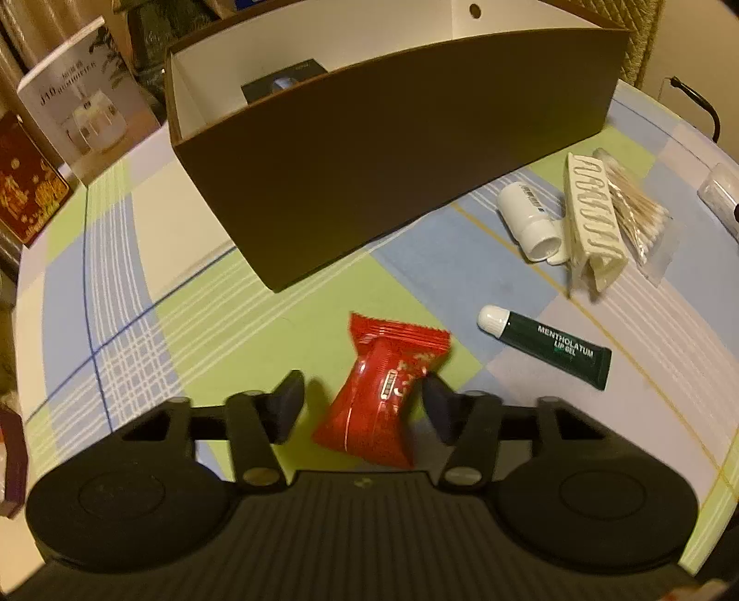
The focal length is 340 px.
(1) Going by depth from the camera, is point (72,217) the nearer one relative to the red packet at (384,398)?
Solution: no
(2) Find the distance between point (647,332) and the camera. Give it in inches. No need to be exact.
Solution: 6 in
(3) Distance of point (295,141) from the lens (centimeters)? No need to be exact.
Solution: 14 cm
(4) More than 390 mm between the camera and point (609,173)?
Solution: no
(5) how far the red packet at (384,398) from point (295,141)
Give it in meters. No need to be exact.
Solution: 0.12 m
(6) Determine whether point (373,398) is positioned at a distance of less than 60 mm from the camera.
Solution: no
